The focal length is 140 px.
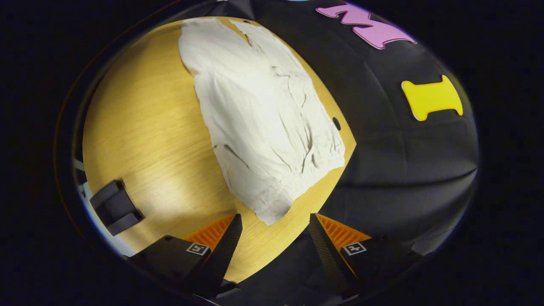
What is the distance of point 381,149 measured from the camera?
40.7 centimetres

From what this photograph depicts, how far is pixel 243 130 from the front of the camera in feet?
0.620

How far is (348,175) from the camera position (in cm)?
54.2

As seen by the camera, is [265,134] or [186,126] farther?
[265,134]

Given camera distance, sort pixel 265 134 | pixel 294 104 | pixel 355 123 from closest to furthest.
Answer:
pixel 265 134, pixel 294 104, pixel 355 123

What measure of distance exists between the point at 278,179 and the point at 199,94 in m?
0.190

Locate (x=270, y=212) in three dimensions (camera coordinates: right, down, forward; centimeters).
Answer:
(-0.3, 9.0, 17.7)

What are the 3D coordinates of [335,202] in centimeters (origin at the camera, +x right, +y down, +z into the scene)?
(27.1, 22.6, 52.0)

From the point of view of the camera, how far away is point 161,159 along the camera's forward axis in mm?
120

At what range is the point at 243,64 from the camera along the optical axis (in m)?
0.235

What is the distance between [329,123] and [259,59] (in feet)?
0.938

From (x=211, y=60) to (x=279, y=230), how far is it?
14.47 inches

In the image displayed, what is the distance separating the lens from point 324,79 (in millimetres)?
468

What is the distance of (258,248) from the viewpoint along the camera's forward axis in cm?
15.7

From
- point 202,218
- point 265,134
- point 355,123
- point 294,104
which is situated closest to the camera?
point 202,218

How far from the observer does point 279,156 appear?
21.5cm

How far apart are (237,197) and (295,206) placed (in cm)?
10.6

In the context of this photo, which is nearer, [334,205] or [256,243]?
[256,243]

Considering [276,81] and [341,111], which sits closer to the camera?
[276,81]

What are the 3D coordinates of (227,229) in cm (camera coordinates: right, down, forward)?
(-4.2, 7.7, 10.4)

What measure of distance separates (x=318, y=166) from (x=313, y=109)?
0.188 m

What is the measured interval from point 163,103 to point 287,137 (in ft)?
0.707

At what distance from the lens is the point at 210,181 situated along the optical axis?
15.2 cm
